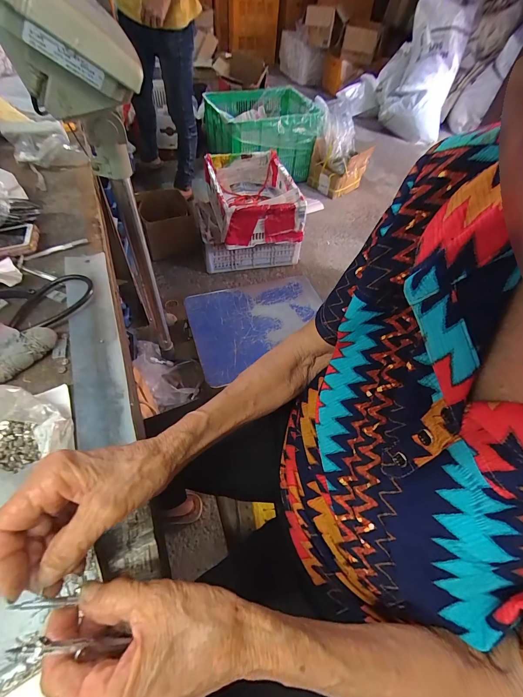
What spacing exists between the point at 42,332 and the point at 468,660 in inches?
18.28

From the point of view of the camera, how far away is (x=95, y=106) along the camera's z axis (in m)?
0.43

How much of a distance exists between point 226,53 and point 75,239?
2060mm

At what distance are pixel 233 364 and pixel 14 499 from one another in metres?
0.83

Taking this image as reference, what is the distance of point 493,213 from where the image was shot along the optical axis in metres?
0.16

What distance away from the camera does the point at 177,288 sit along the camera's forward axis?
1.41 m

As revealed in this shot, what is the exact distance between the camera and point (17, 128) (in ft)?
2.09

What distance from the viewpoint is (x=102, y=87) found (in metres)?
0.40

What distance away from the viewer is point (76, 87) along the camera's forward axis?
1.353 ft

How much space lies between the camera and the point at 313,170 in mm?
1836

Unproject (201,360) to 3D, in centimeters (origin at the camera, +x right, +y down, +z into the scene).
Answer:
(-19.7, 3.8, 100.7)

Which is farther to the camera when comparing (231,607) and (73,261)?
(73,261)

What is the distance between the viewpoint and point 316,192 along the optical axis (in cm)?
186.4

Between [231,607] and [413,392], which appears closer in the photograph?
[231,607]

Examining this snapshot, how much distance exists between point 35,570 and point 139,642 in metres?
0.08

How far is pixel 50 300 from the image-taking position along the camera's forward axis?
40.4cm

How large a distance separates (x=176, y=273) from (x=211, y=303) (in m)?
0.43

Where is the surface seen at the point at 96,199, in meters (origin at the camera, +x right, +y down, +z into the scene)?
(-0.299, -0.269, 0.559)

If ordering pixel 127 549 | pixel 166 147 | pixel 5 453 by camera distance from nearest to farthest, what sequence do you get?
pixel 127 549, pixel 5 453, pixel 166 147

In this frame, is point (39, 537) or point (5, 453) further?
point (5, 453)

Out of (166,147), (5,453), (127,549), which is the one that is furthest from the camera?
(166,147)

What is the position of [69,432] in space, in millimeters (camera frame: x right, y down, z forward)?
(-183, 80, 294)

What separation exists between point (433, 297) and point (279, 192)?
4.629 ft
